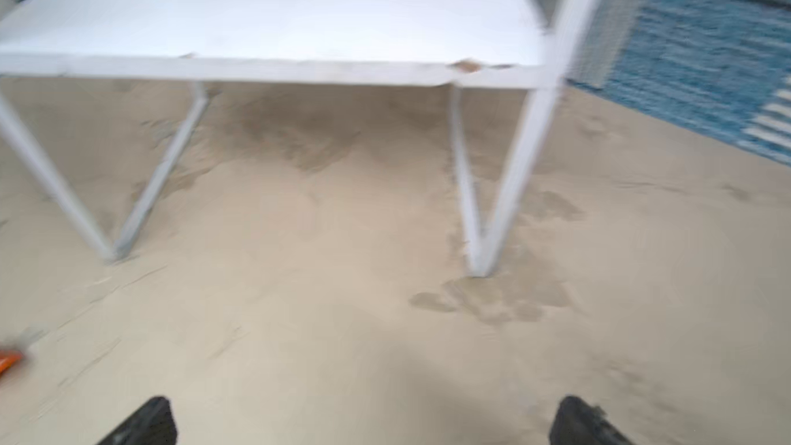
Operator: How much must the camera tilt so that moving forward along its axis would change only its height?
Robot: 39°
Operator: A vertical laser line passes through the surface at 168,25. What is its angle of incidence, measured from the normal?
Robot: 1°
